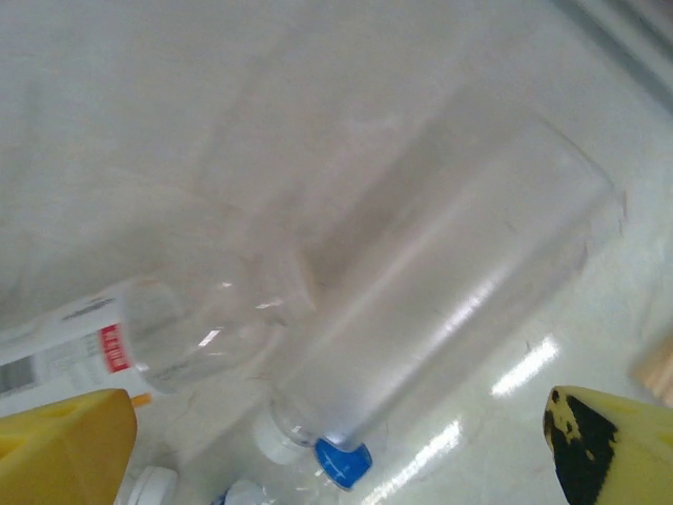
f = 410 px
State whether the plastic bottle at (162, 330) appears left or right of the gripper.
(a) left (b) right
a
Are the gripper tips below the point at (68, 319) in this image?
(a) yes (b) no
a
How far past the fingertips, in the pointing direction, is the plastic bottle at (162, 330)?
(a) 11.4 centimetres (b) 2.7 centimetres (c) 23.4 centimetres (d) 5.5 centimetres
a
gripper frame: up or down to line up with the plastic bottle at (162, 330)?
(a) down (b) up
a
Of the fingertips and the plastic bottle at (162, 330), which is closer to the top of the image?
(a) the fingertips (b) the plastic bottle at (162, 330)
b
